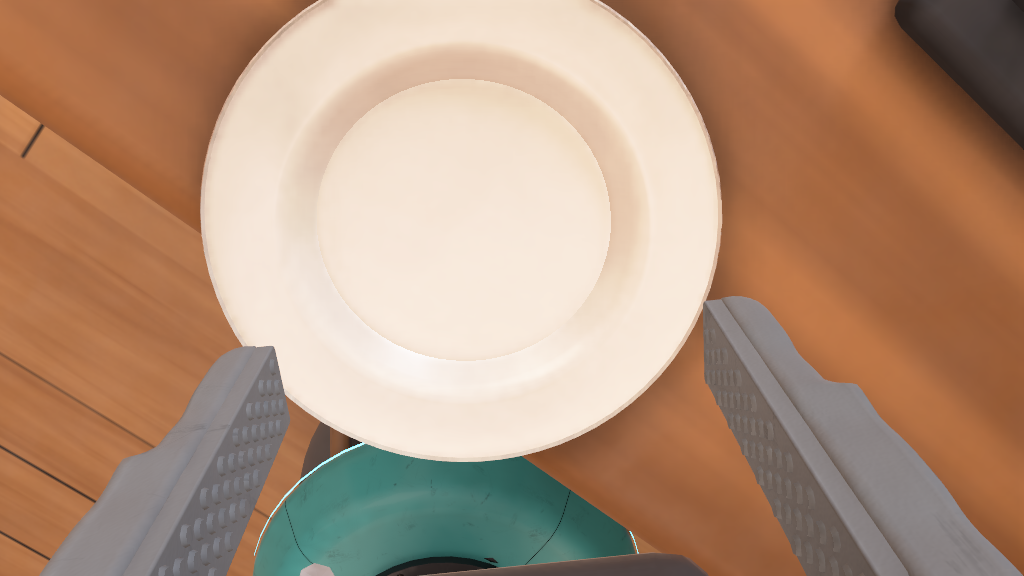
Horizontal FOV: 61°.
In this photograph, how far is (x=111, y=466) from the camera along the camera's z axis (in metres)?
1.145

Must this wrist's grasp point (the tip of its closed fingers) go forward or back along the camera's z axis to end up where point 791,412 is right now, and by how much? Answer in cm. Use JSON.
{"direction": "back", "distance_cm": 4.5}

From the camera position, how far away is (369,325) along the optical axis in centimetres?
25.3

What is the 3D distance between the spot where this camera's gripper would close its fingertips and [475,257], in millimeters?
82

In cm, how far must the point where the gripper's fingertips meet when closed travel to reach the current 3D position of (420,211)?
8.4

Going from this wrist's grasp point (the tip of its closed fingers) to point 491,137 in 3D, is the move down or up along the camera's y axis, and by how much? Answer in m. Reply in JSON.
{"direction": "up", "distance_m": 0.055}

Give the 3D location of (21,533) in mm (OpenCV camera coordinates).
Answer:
(-664, 332, 1179)

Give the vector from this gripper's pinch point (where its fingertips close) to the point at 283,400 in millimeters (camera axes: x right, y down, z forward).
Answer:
(-40, 7, -3)

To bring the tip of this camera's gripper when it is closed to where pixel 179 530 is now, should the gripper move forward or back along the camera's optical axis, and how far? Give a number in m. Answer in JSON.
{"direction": "back", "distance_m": 0.055}

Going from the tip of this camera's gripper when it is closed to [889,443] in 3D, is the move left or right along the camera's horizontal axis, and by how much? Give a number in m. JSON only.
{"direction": "right", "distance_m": 0.052}

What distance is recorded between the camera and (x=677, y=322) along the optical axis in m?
0.247

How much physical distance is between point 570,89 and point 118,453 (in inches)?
42.90

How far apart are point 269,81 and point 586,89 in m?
0.080

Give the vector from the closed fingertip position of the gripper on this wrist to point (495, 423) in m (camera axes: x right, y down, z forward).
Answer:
(-0.001, 0.026, 0.089)

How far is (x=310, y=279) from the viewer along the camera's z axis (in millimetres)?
243

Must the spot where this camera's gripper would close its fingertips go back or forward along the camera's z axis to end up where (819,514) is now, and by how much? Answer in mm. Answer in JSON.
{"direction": "back", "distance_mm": 60}

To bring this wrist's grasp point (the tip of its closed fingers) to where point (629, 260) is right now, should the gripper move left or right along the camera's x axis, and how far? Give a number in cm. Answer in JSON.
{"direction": "right", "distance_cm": 3.6}

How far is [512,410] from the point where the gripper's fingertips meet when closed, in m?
0.091

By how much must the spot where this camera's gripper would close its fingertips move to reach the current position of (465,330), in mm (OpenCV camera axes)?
(-10, -2, 87)

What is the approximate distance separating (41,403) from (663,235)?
1093 mm
